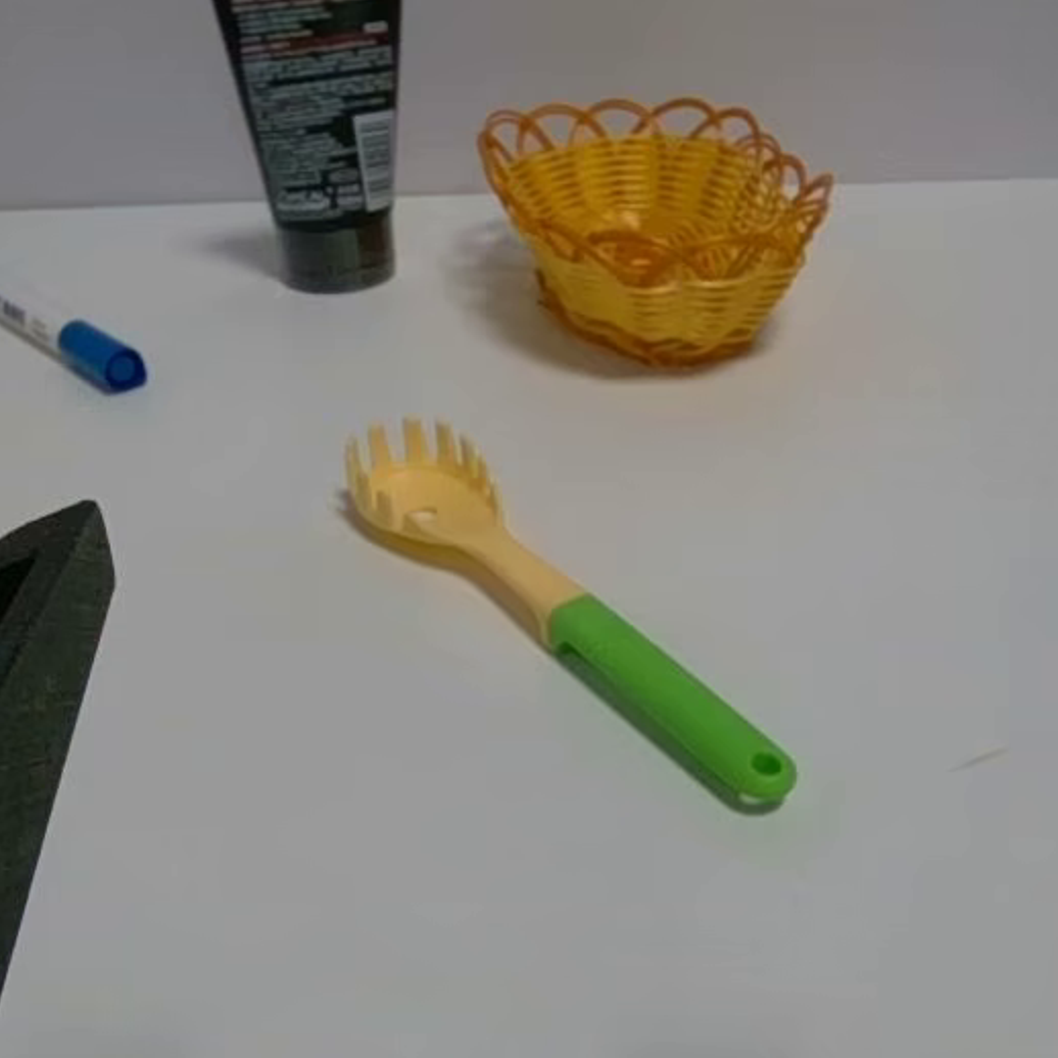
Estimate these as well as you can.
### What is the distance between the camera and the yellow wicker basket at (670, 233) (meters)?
0.525m

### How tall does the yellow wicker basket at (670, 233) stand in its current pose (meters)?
0.052m

